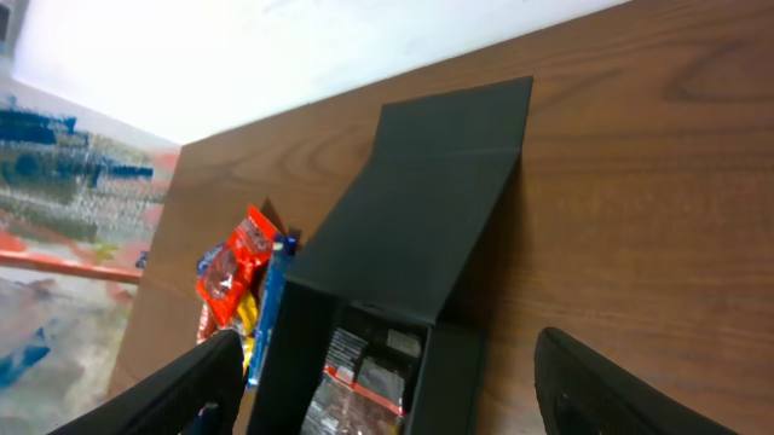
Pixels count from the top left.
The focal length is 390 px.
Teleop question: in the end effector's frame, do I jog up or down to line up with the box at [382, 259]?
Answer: Down.
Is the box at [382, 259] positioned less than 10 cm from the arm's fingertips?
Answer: No.
